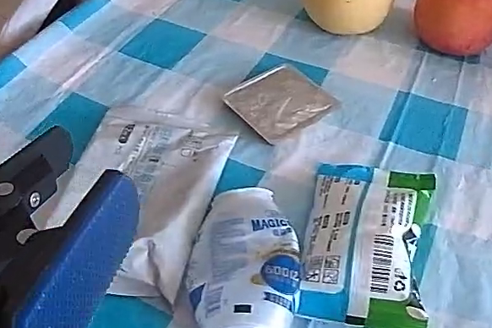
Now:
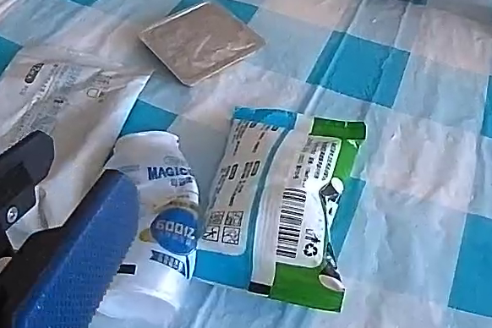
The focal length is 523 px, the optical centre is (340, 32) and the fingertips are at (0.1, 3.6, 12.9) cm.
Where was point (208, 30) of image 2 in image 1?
[287, 93]
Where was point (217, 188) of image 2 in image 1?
[312, 236]
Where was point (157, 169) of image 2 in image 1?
[260, 221]
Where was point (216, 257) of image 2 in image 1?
[318, 295]
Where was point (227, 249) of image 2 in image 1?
[327, 288]
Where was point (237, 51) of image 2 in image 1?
[315, 113]
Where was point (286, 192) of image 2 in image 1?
[377, 238]
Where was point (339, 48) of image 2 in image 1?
[405, 107]
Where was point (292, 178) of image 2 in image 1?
[380, 226]
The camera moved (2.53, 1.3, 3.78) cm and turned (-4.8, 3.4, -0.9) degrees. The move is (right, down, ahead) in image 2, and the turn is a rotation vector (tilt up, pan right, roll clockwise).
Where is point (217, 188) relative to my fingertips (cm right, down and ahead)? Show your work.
In image 1: (312, 236)
Lens distortion: too large to triangulate
Depth ≈ 23.1 cm
Right of the camera ≈ -5.7 cm
Down from the camera ≈ 7.3 cm
From the fingertips = (right, down, depth) - fingertips = (-5.7, 7.3, 23.1) - (0.1, 3.6, 12.9) = (-5.8, 3.7, 10.2) cm
Is that point where the fingertips would close? no
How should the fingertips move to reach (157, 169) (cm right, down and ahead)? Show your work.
In image 1: (260, 221)
Lens distortion: too large to triangulate
Depth ≈ 22.2 cm
Right of the camera ≈ -8.3 cm
Down from the camera ≈ 6.3 cm
From the fingertips = (right, down, depth) - fingertips = (-8.3, 6.3, 22.2) - (0.1, 3.6, 12.9) = (-8.4, 2.7, 9.3) cm
Is that point where the fingertips would close? no
